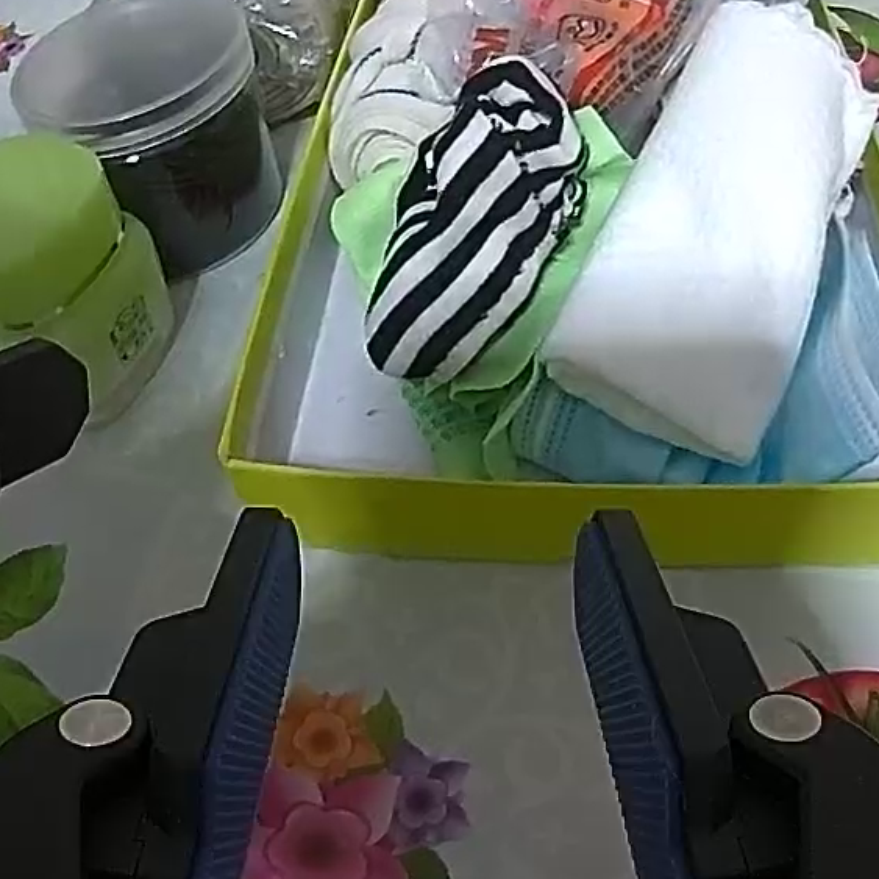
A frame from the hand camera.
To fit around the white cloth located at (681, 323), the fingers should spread 2 in.
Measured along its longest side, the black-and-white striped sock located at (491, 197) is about 3 in.
